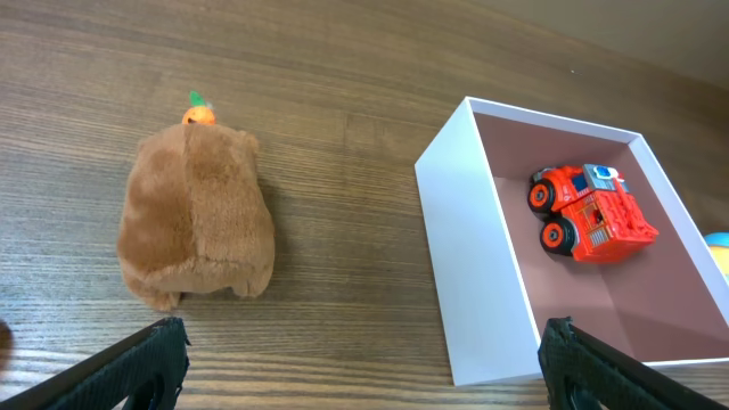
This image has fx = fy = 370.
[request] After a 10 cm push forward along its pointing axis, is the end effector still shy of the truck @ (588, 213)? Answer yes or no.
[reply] Yes
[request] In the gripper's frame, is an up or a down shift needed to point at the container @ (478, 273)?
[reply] Down
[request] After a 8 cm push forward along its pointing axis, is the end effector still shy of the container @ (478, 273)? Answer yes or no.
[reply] Yes
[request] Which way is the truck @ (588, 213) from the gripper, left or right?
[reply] Right
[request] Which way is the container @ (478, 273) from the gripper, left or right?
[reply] Right
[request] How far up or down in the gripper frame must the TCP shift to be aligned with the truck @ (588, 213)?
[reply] 7.0 cm down
